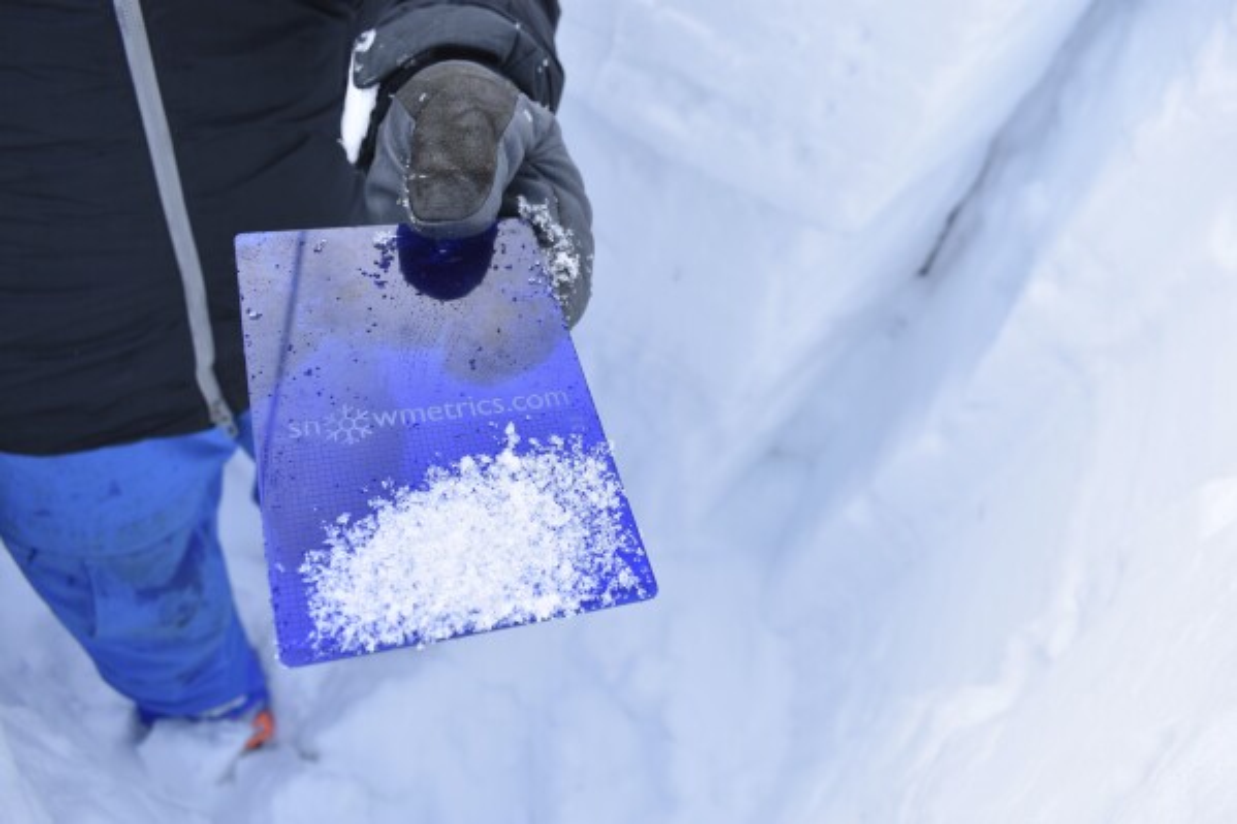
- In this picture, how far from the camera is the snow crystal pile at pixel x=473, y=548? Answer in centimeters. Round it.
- Approx. 44 cm
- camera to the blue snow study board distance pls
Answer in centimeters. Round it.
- Approx. 47 cm
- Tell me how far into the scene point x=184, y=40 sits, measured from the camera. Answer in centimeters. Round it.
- Approx. 55 cm
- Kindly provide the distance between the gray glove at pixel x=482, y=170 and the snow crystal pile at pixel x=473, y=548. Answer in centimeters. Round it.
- Approx. 14 cm
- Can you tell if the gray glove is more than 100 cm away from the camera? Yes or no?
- No
